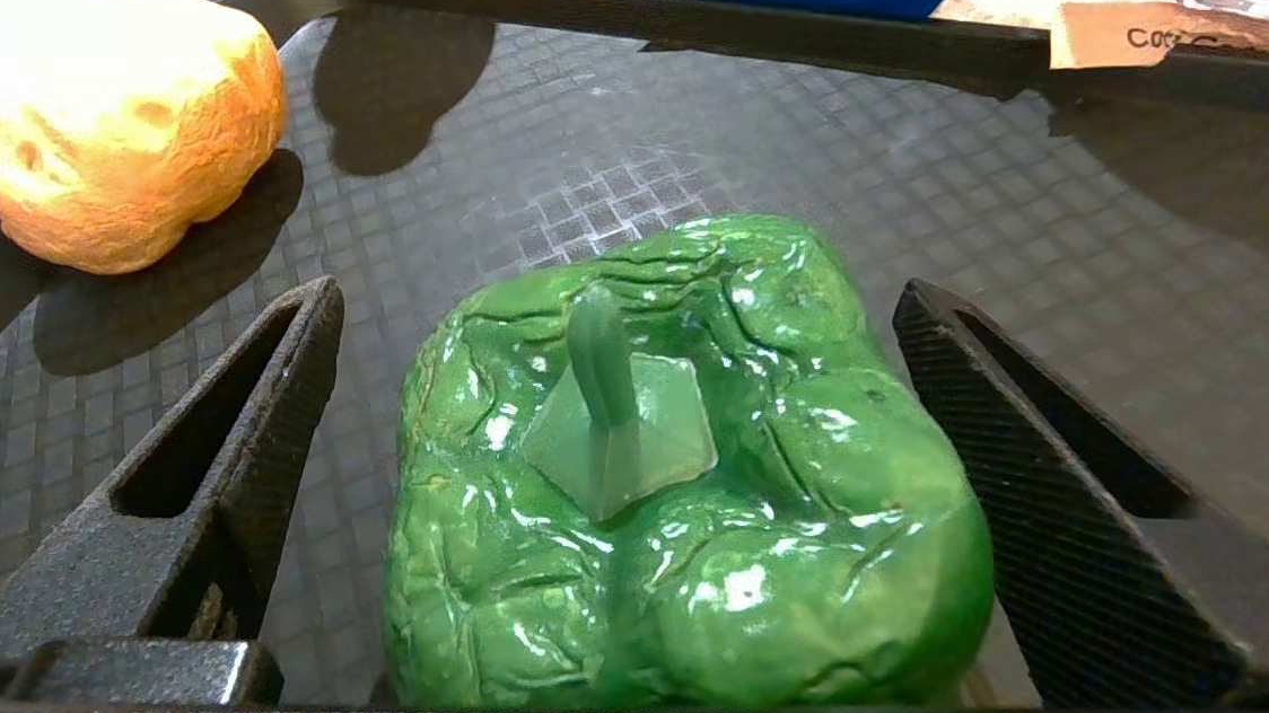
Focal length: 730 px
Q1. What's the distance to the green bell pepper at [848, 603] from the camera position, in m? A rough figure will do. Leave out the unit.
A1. 0.07

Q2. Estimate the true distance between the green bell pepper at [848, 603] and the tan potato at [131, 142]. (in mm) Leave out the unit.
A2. 207

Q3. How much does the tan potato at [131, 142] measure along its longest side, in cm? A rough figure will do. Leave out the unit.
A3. 9

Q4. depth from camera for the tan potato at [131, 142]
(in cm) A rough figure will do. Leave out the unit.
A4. 20

